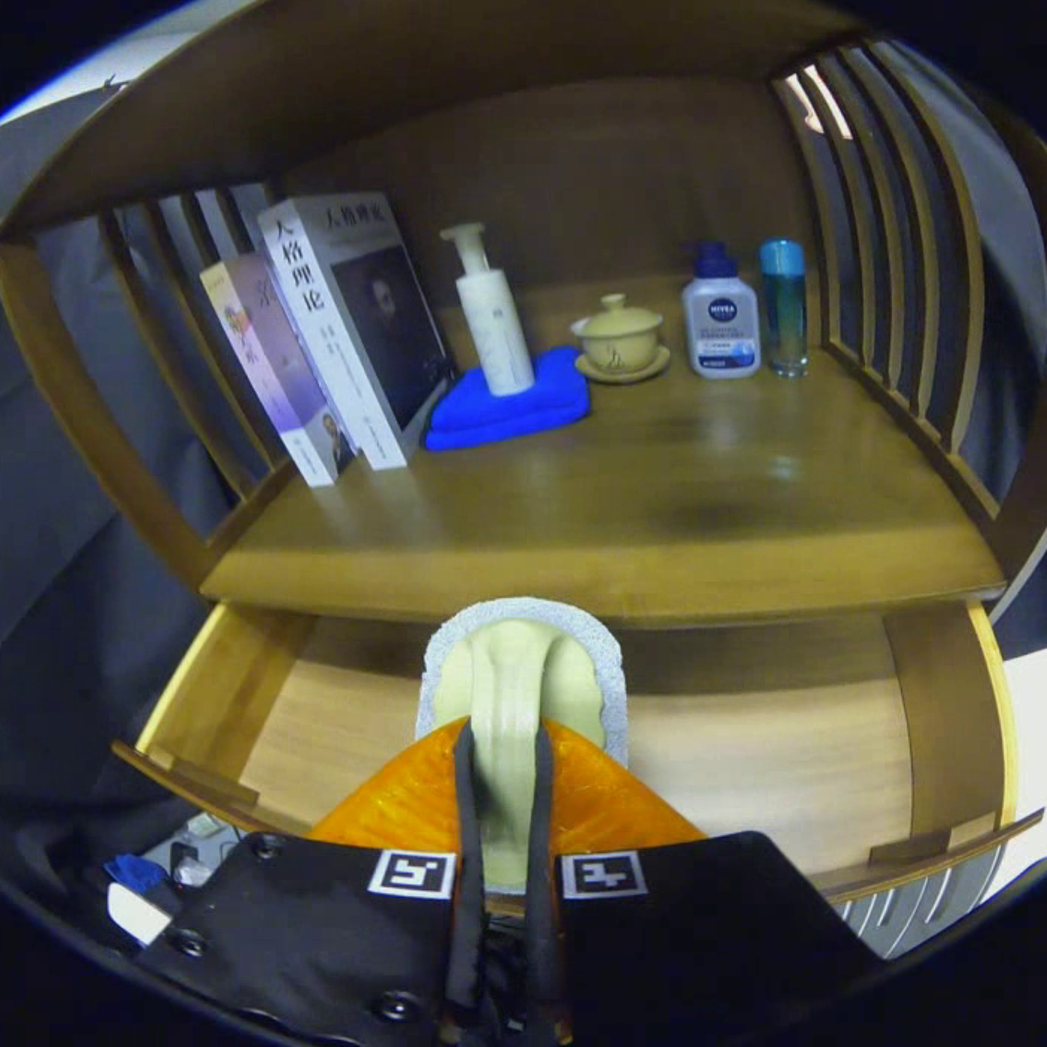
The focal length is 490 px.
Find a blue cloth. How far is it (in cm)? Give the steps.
Pixel: (510, 406)
Opposite edges: (431, 419), (586, 380)
Span in pixels = sqrt((586 - 431)**2 + (419 - 380)**2) = 160 px
Physical span ~ 13.5 cm
Distance from the camera = focal length * physical span / span in pixels = 490 * 13.5 / 160 = 41.3 cm
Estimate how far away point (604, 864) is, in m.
0.06
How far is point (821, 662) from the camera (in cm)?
28.1
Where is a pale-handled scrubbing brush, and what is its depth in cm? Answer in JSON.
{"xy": [521, 686], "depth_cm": 13.7}
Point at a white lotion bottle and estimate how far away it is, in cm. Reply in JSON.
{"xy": [721, 319], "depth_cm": 34.4}
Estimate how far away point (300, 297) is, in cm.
29.2
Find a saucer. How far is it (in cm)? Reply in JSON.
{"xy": [628, 376], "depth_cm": 40.1}
